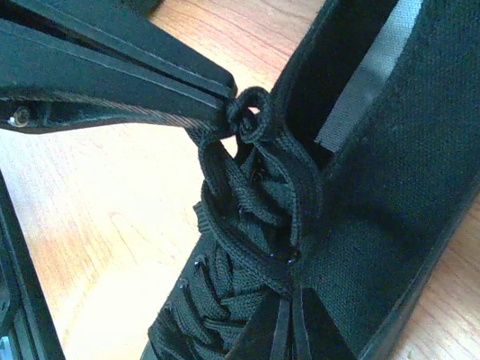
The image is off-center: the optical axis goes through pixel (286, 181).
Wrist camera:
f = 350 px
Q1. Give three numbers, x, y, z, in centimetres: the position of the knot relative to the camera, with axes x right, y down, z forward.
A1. (-0.8, -1.4, 9.1)

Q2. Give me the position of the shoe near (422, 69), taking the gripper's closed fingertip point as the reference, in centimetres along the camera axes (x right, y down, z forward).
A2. (3.4, -6.2, -0.6)

